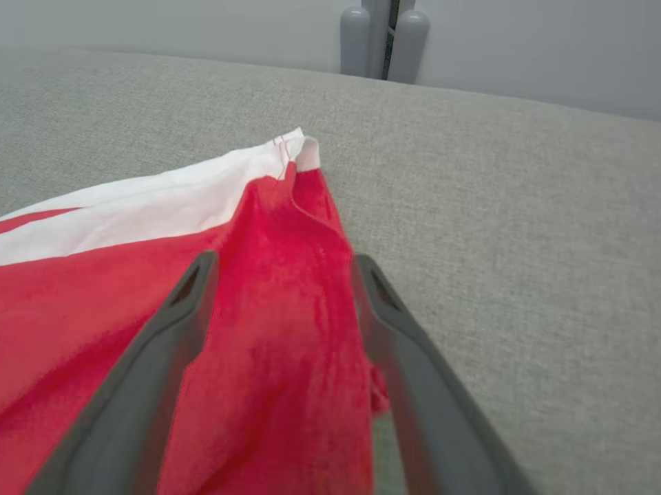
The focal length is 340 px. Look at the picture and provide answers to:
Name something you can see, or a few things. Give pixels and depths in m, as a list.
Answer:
- red cloth (56, 323): 0.125 m

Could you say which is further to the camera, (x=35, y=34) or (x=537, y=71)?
(x=35, y=34)

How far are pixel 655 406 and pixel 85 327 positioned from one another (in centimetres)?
21.8

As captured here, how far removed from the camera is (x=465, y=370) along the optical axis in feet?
0.441

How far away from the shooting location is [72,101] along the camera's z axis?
0.216 m

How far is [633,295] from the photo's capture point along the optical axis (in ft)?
0.489

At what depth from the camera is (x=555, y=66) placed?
0.422 meters

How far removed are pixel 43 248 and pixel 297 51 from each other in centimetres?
45.2

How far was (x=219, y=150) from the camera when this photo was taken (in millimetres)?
186

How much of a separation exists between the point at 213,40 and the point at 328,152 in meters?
0.450

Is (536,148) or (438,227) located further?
(536,148)

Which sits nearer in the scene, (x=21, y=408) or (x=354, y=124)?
(x=21, y=408)

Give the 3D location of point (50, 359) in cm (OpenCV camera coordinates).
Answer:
(-10.8, 4.4, 11.7)

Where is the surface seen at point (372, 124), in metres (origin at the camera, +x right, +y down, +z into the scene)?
(0.024, -0.071, 0.197)

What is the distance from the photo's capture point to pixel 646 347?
140 mm

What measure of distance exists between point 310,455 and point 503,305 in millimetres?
96

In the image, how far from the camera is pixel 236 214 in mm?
151

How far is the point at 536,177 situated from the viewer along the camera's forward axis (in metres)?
0.176
